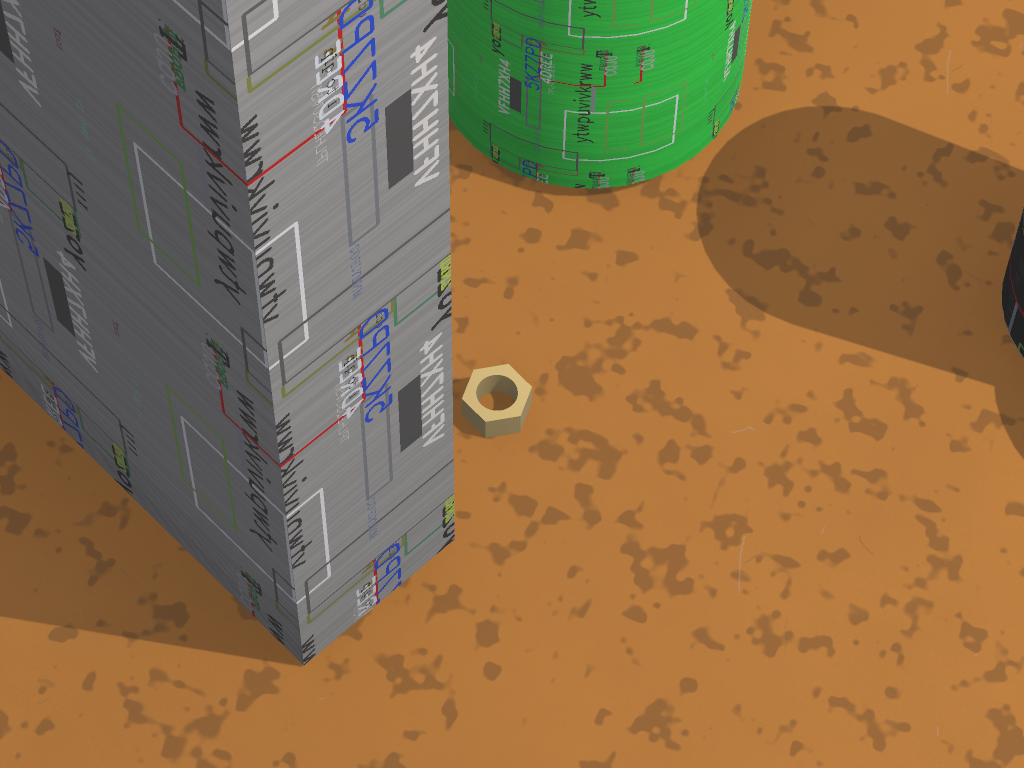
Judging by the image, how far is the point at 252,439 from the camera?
638mm

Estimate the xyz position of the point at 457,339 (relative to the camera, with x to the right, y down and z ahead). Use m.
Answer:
(-0.014, -0.012, 0.771)

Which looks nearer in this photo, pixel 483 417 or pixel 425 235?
pixel 425 235

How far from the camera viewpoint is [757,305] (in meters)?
0.778

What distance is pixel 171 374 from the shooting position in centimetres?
65.3

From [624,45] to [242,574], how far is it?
6.48 inches

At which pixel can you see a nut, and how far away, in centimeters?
(496, 383), 75.9 centimeters

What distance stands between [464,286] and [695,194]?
7.0 centimetres

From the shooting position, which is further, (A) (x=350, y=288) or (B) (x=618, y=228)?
(B) (x=618, y=228)

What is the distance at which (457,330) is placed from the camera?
0.773 metres

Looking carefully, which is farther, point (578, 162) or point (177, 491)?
point (578, 162)

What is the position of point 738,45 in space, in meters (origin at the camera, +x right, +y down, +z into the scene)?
(0.060, -0.090, 0.775)

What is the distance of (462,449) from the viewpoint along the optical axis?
75.4 centimetres

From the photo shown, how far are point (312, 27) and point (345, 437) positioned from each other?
0.148 meters

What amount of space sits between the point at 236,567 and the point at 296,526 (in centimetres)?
5.4

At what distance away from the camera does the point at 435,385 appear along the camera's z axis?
667mm

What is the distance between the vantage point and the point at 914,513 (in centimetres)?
74.5

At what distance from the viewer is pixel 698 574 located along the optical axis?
28.96 inches
